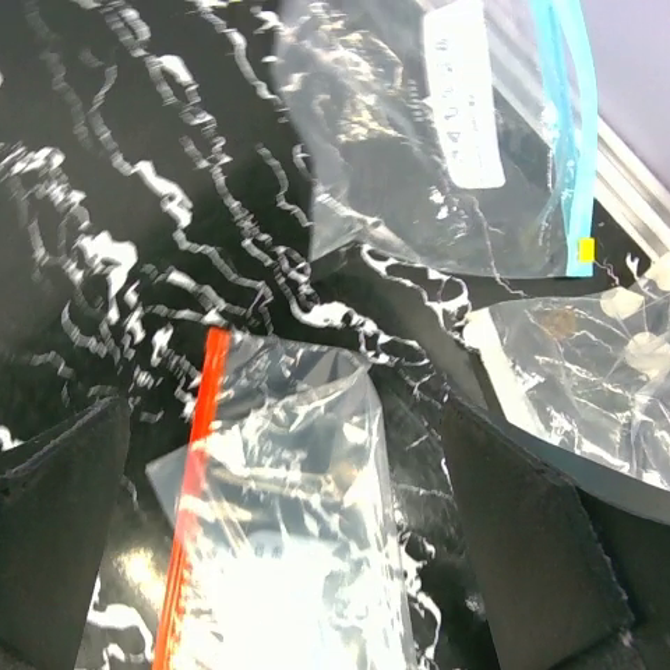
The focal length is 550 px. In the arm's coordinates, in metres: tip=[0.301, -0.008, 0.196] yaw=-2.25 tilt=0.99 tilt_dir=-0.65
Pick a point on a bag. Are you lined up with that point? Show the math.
Bag: at (444, 115)
Where the gripper would land if it went straight down: (300, 410)
Gap right in the image ≈ 0.084 m
Gap up in the image ≈ 0.165 m
Image right, in the arm's axes = (cos(yaw), sin(yaw)) = (cos(-2.25), sin(-2.25)) = (-0.628, -0.778)
Image up, in the arm's axes = (-sin(yaw), cos(yaw)) = (0.778, -0.628)
Move = gap right × image right + gap up × image up = 0.084 × (-0.628, -0.778) + 0.165 × (0.778, -0.628) = (0.076, -0.169) m
Target = tip + move = (0.301, -0.008) + (0.076, -0.169) = (0.377, -0.177) m
Distance to move = √(0.076² + (-0.169)²) = 0.185 m
Lined up (within 0.02 m)? 0.185 ≥ 0.02, so no
